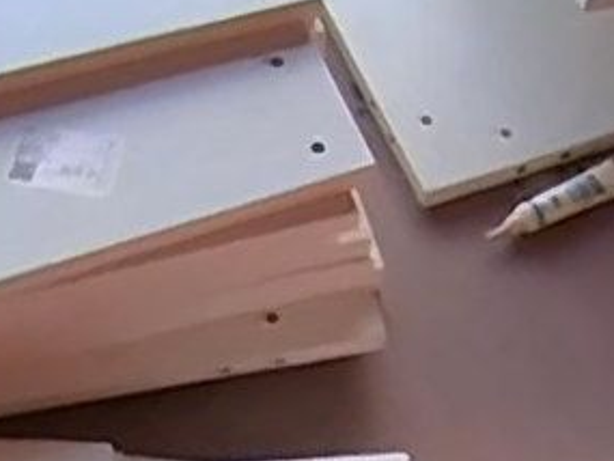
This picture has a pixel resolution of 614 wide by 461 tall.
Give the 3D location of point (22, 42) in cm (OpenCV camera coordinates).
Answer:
(-17.0, -11.2, 73.1)

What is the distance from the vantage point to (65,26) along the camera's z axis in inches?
28.86

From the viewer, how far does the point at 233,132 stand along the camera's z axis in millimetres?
687

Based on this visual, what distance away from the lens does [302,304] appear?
746mm

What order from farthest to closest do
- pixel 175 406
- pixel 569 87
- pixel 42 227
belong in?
pixel 569 87, pixel 175 406, pixel 42 227

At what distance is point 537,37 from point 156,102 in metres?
0.362

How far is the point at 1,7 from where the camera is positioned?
72.8cm

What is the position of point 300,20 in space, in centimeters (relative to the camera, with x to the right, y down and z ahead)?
(-0.4, -12.1, 71.2)

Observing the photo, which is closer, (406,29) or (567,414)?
(567,414)

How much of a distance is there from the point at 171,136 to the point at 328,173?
0.297 ft

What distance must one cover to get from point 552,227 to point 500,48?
0.182 metres

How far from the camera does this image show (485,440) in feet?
2.657

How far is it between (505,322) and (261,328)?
16.8 centimetres

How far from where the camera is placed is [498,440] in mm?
808

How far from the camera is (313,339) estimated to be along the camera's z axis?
2.467 ft

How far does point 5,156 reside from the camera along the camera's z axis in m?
0.667

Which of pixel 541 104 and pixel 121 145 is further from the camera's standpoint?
pixel 541 104

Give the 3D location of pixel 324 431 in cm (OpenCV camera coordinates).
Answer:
(1.1, 12.5, 76.9)

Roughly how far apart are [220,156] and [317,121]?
57mm

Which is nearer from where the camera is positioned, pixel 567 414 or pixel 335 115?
pixel 335 115

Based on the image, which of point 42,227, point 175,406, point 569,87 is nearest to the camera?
point 42,227

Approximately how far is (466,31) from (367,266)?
0.290 m

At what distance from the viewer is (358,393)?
768 millimetres
